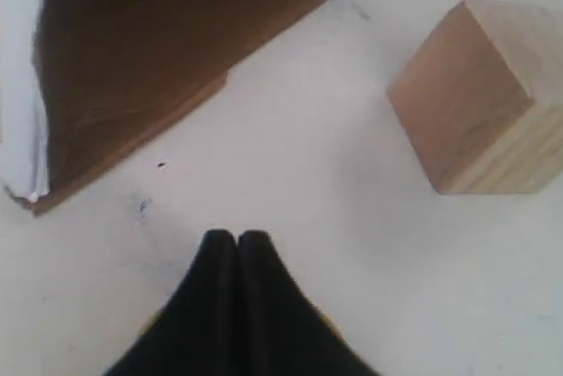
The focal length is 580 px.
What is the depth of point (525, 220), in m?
0.251
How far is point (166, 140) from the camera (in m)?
0.222
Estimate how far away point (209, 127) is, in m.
0.233
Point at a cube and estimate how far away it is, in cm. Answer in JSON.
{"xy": [497, 97], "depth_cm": 21.8}
